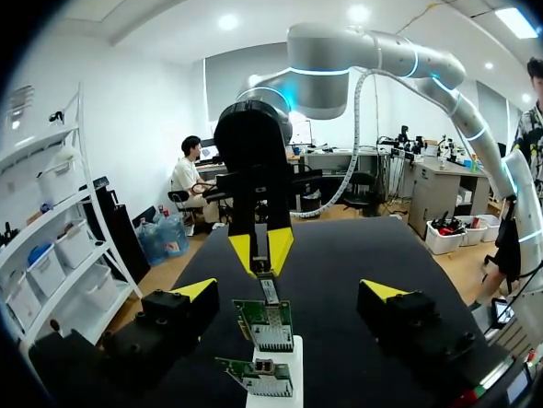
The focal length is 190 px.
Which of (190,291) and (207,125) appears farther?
(207,125)

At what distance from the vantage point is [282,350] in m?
0.227

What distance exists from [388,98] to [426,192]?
1.757 m

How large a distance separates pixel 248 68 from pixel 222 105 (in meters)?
0.744

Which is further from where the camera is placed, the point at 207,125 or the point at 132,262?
the point at 207,125

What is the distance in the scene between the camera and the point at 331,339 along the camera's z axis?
0.846ft

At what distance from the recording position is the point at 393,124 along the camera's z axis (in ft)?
7.797

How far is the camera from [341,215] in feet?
7.413

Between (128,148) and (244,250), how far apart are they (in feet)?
7.820

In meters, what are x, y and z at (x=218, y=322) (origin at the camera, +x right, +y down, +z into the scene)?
(-0.109, 0.231, 0.320)

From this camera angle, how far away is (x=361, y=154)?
7.336 ft

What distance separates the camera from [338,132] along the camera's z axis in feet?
8.626

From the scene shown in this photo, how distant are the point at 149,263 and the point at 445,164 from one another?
3.459 metres

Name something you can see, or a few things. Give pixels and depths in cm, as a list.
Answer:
- optical module (269, 290): 17.2 cm

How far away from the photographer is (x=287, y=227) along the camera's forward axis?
0.167 metres

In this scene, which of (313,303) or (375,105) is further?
(375,105)

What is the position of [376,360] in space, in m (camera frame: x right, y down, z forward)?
(0.160, 0.246, 0.194)

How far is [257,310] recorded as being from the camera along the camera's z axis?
7.75 inches
